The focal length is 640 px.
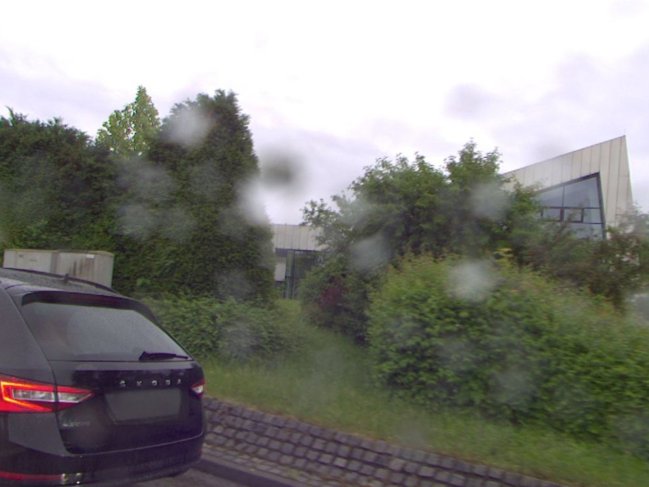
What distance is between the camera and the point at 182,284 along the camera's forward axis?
971 cm

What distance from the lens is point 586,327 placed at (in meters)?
7.40

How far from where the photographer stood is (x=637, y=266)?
37.1 feet

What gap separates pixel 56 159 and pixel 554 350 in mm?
8717

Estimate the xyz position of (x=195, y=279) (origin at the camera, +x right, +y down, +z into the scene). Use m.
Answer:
(-1.96, 0.53, 9.63)

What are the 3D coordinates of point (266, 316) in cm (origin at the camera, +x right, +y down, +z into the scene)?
(-89, 108, 975)

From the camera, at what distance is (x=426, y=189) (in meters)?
11.4

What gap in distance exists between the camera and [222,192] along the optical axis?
9.97 m

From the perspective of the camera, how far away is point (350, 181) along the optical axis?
604 inches

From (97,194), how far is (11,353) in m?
8.23

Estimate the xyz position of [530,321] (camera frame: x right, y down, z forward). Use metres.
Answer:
(2.27, 0.83, 7.11)

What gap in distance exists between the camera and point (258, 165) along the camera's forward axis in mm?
10763

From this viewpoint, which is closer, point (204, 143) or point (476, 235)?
point (204, 143)

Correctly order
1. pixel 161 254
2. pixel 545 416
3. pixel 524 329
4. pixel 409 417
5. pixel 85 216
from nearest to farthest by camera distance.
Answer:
pixel 409 417, pixel 545 416, pixel 524 329, pixel 161 254, pixel 85 216

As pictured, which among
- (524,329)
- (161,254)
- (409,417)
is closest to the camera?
(409,417)

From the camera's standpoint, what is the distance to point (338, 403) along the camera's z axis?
6.48 m

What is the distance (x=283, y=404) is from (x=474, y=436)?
1872mm

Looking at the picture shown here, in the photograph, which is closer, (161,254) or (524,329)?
(524,329)

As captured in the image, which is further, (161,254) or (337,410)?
(161,254)

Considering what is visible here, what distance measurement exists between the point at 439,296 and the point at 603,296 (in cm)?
458

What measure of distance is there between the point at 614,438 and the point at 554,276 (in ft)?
14.5

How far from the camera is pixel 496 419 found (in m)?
6.91

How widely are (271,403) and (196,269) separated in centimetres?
371
